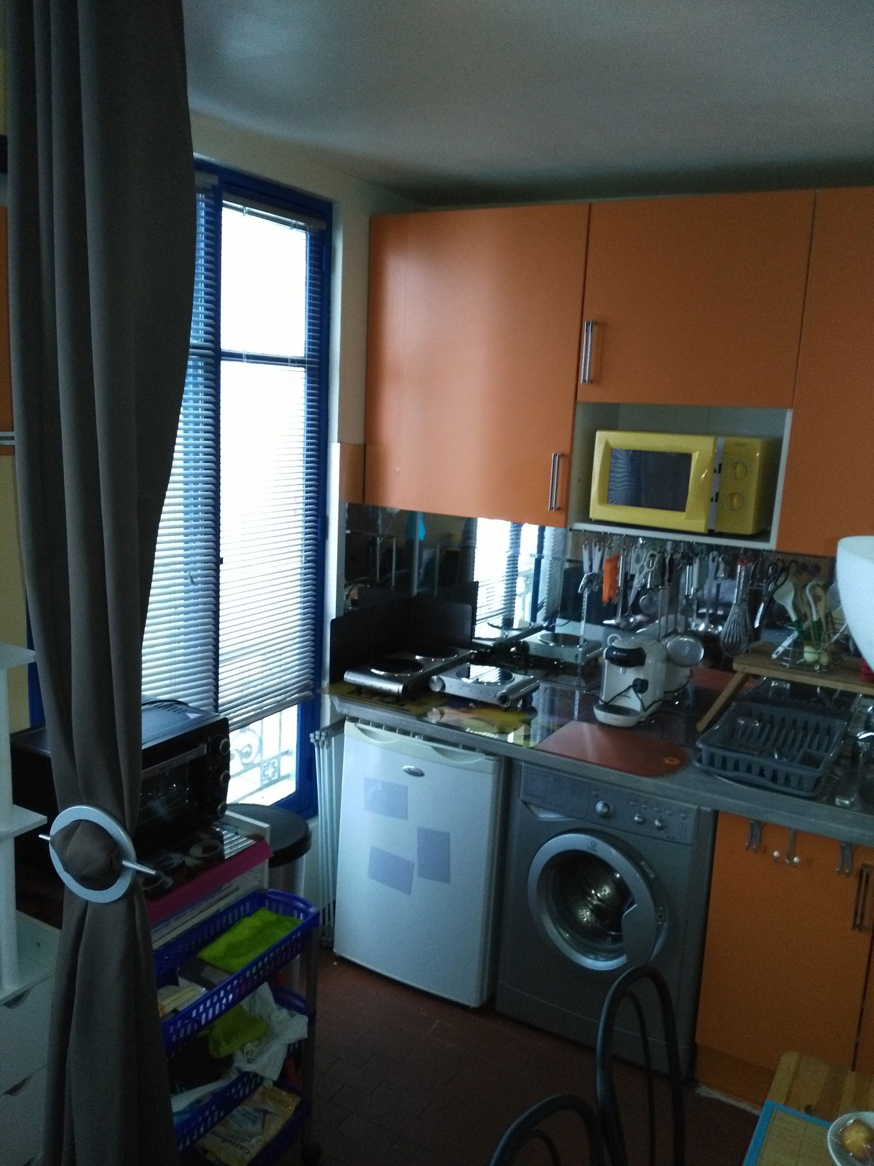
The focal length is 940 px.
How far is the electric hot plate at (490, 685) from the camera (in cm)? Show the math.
Edge pixels: (438, 673), (531, 693)
Physical size: about 31.2 cm
Size in pixels = sqrt((531 - 438)^2 + (693 - 673)^2) = 95 px
Distance = focal length * physical size / size in pixels = 940 * 31.2 / 95 = 308.7 cm
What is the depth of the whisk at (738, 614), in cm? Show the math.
Edge pixels: (749, 559), (725, 655)
Physical size: about 30.5 cm
Size in pixels = sqrt((749 - 725)^2 + (655 - 559)^2) = 99 px
Distance = focal length * physical size / size in pixels = 940 * 30.5 / 99 = 289.6 cm
